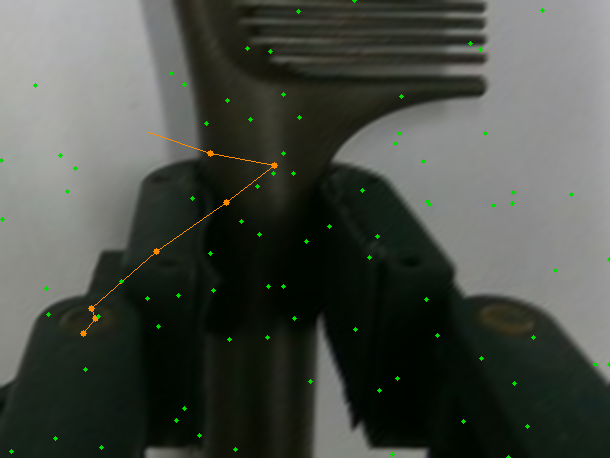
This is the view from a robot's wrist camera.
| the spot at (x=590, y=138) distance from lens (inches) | 5 |
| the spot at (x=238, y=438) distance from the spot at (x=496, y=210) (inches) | 2 |
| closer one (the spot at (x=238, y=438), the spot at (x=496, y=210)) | spot at (x=238, y=438) |
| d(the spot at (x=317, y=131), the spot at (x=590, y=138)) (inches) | 2 |
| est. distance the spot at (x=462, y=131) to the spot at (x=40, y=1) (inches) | 3 |
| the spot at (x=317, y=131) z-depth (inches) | 3 |
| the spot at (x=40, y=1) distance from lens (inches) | 4 |
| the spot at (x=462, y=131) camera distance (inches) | 5 |
